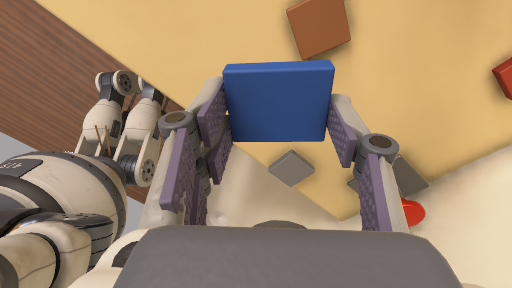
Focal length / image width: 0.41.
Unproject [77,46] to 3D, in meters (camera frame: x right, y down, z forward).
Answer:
(-0.941, -0.514, 1.173)

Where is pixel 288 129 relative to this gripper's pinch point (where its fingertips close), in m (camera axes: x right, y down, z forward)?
(0.007, 0.004, 0.006)

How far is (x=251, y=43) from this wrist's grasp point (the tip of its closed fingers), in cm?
19.4

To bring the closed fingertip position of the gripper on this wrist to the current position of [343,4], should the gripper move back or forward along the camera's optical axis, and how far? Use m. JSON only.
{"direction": "forward", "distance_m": 0.110}

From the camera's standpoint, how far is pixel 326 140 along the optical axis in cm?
36.7

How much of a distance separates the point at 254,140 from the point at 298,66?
5.3 cm

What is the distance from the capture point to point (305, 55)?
276 mm

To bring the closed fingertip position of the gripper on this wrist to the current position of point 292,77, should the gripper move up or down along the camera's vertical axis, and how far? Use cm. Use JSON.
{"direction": "up", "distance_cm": 2.2}

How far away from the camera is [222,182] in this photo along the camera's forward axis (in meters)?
1.230

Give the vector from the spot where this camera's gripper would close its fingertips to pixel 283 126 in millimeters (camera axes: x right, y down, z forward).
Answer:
(4, 3, 5)

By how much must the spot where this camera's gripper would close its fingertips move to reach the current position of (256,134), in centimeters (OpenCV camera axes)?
(-1.2, 0.7, 1.0)

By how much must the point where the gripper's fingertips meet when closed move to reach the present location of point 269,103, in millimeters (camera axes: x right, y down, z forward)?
(-5, -10, -3)

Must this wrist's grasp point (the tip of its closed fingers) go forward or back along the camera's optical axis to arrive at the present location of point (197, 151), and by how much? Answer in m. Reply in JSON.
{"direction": "back", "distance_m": 0.031}

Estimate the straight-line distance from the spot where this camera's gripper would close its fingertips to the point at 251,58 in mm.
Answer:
195

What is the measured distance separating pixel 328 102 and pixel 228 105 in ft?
0.188

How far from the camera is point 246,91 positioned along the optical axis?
4.91 inches

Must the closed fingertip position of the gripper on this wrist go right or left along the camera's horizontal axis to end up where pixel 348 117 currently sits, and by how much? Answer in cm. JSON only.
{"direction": "right", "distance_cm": 3.4}

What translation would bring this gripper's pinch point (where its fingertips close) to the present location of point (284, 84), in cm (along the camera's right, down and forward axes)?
(0.3, -1.9, -1.1)

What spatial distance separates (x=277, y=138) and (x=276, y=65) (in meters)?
0.045

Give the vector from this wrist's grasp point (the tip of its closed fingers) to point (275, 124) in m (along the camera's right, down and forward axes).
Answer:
(-0.001, 0.001, 0.005)
